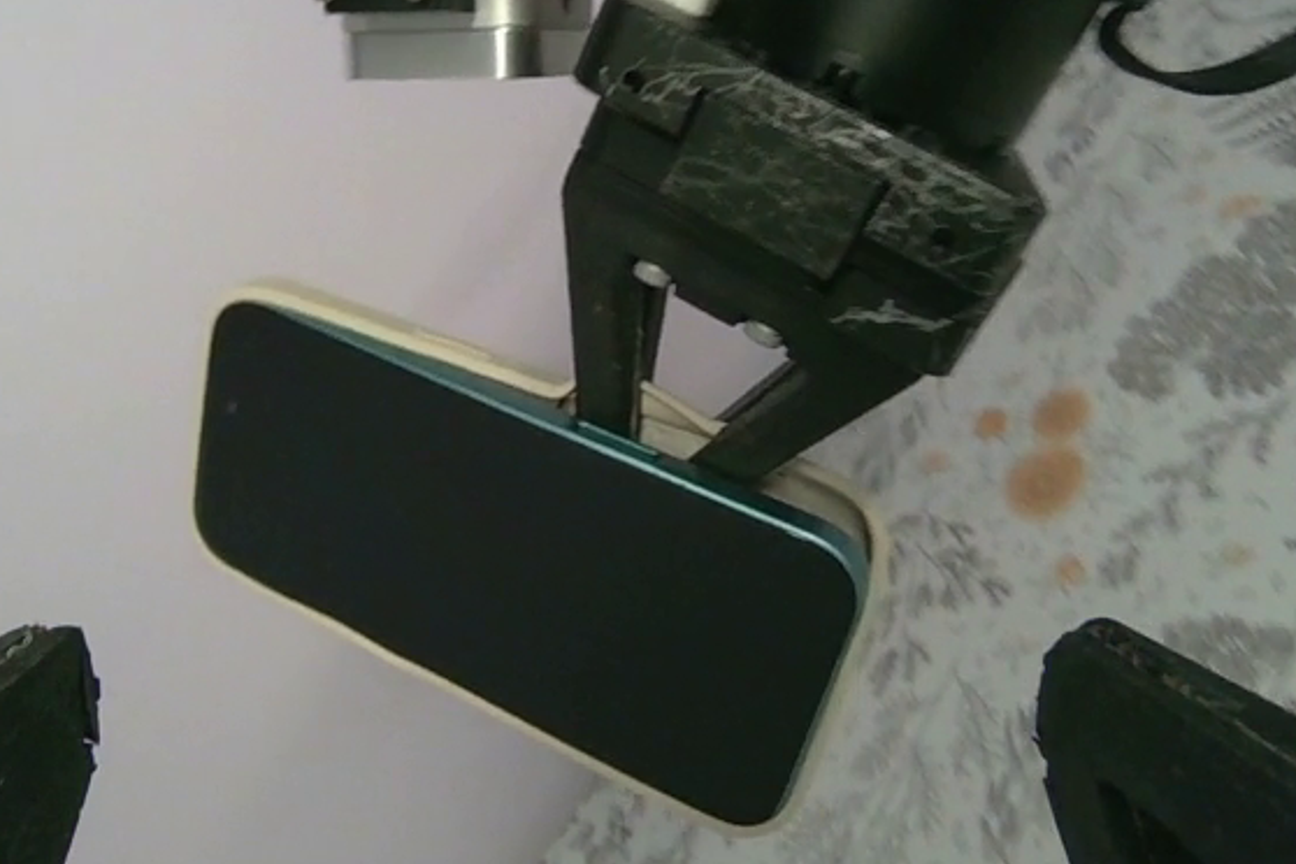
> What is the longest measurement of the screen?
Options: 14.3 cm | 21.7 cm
14.3 cm
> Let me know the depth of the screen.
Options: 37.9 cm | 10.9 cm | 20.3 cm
20.3 cm
